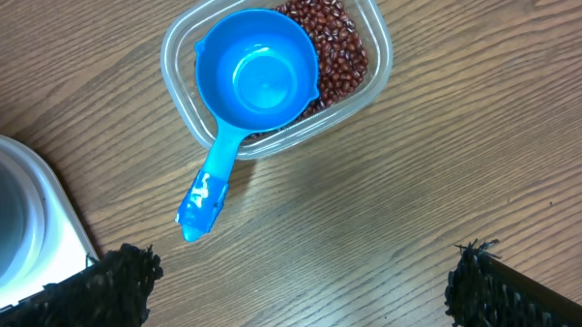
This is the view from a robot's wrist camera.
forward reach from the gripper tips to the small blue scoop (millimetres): 197
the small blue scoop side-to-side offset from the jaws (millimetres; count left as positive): +43
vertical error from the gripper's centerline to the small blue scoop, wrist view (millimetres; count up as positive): +30
